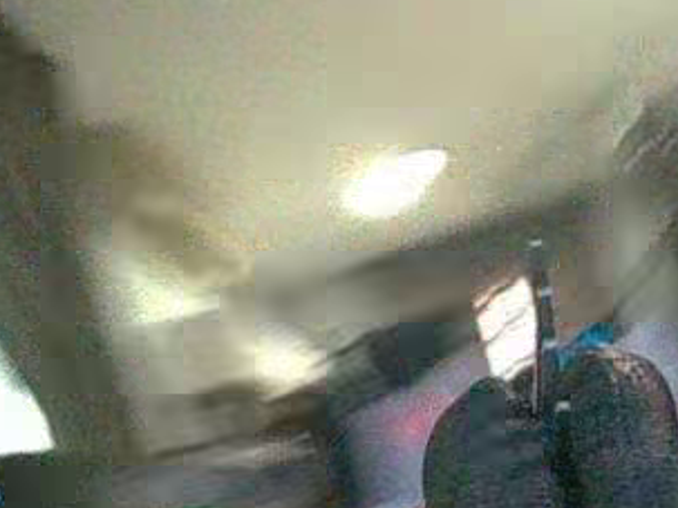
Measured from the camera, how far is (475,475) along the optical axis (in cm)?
7.5

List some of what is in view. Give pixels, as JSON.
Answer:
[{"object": "thin metal utensil", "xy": [542, 323]}]

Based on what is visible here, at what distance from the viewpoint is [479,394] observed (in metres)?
0.09

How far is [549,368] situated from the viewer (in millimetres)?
91

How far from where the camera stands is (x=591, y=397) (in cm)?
8.1

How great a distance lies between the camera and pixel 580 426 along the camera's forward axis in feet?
0.26
